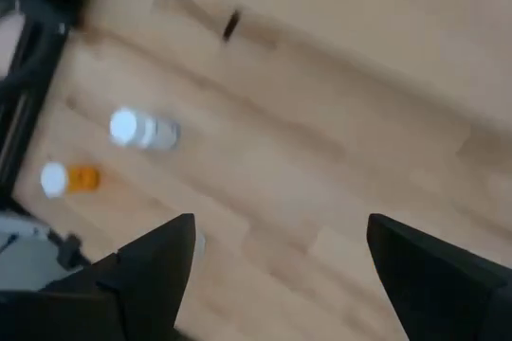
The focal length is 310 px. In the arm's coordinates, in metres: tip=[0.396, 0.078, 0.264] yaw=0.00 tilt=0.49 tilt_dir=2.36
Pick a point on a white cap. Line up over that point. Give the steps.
White cap: pixel (54, 174)
Going straight down, the gripper lands at: (345, 183)
Error right in the image: about -0.382 m
Error up in the image: about 0.006 m
Image right, in the arm's axes = (cos(yaw), sin(yaw)) = (cos(0.00), sin(0.00)) = (1.000, 0.000)
Image up, in the arm's axes = (-sin(yaw), cos(yaw)) = (0.000, 1.000)
Move = error right * image right + error up * image up = -0.382 * (1.000, 0.000) + 0.006 * (0.000, 1.000) = (-0.382, 0.006) m
New position = tip + move = (0.396, 0.078) + (-0.382, 0.006) = (0.014, 0.084) m
Distance to move = sqrt((-0.382)^2 + 0.006^2) = 0.382 m
Lined up before moving (within 0.02 m)? 0.382 >= 0.02, so no
